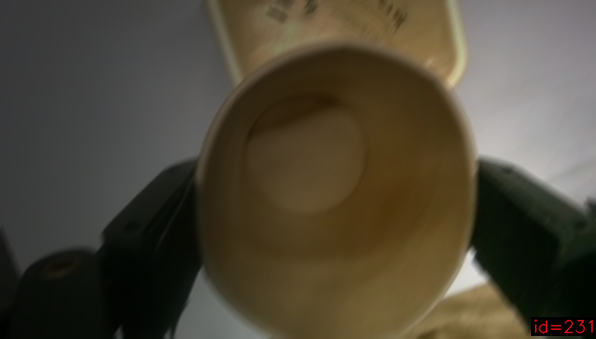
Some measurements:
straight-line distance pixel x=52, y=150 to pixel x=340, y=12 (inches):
12.2
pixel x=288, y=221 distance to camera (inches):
6.2
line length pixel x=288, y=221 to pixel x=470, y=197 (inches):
3.3
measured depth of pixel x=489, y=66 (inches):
15.9
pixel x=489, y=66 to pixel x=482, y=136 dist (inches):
3.1
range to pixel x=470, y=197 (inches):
3.6
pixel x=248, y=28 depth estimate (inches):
13.9
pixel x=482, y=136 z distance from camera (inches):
16.5
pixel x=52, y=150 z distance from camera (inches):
14.2
